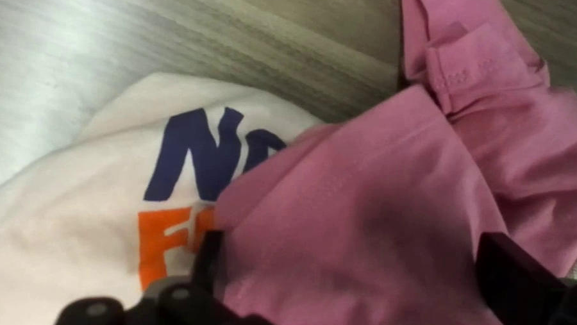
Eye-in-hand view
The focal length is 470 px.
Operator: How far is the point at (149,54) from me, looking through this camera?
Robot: 20.0 centimeters
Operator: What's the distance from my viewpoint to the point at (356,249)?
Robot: 15.5 centimeters
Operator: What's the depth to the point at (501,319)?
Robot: 14.7 centimeters
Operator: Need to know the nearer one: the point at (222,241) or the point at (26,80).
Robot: the point at (222,241)
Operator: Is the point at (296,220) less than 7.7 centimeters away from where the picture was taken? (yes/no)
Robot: no
